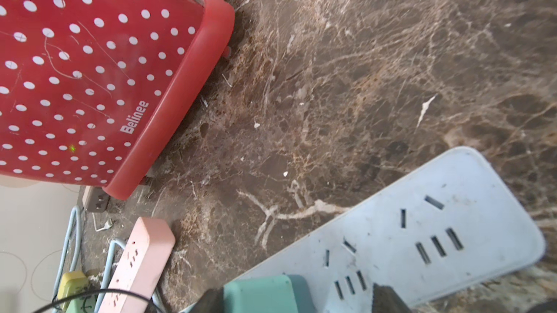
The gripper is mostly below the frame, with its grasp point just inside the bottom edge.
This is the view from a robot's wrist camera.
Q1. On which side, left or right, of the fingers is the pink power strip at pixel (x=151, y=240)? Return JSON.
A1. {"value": "left"}

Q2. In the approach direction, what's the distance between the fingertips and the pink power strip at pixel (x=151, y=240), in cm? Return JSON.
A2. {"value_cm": 11.8}

